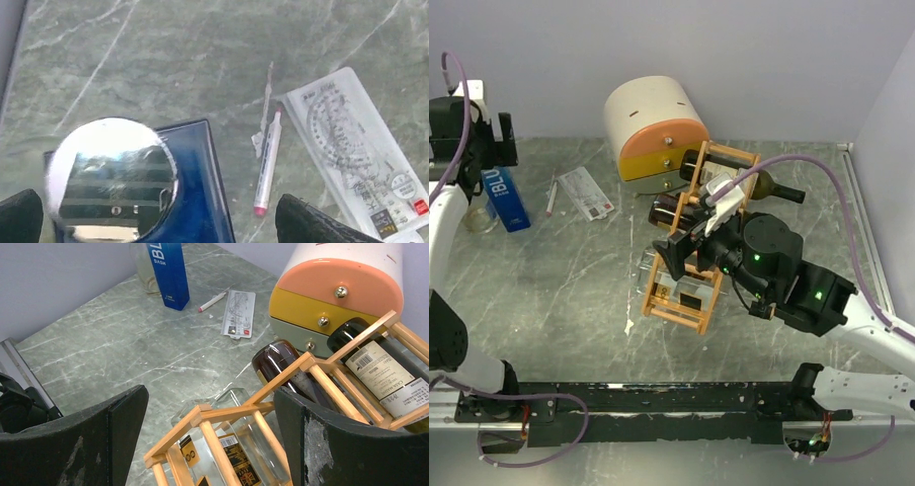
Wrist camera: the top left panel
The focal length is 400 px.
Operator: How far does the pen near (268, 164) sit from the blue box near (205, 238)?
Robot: 27.6 cm.
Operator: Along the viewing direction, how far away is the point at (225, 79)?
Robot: 43.5 cm.
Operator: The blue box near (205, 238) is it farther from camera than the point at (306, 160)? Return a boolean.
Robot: False
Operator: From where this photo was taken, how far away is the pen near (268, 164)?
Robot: 40.3 cm.
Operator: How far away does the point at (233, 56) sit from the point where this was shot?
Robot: 44.3 cm.
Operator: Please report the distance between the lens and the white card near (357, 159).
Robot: 41.2 cm.
